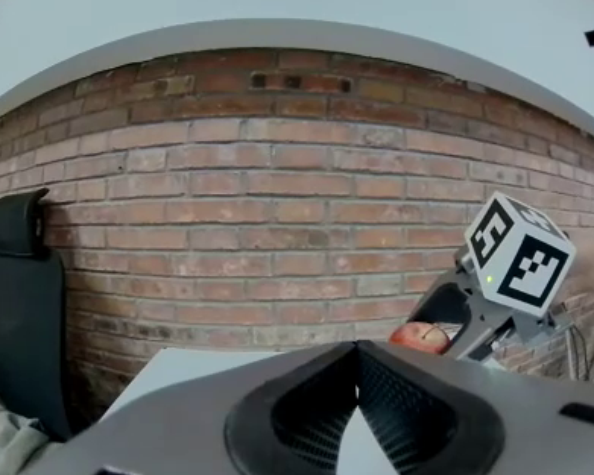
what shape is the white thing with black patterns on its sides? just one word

cube

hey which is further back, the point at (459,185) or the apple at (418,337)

point at (459,185)

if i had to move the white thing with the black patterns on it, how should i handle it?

hold it by the gripper it's mounted on and try not to smudge or scratch the printed patterns.

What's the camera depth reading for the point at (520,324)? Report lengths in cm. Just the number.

12.6

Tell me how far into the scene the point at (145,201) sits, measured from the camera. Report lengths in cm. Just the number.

52.8

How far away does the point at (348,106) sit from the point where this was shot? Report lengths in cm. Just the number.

47.1

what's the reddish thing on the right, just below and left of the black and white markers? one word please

apple

